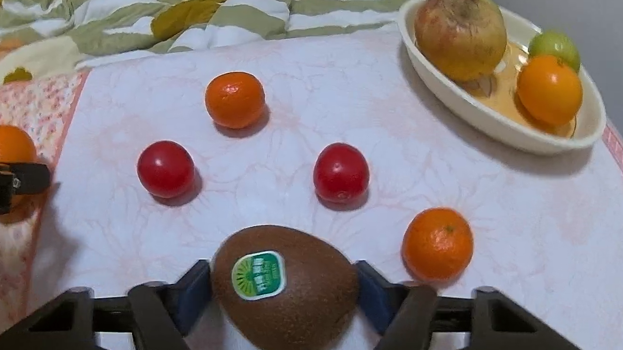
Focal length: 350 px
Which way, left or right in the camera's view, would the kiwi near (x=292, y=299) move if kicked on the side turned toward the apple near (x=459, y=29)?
Left
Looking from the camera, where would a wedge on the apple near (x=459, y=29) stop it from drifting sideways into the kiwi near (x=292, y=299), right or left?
Left
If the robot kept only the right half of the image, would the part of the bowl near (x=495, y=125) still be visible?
Yes
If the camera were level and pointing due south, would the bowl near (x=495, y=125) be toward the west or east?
West
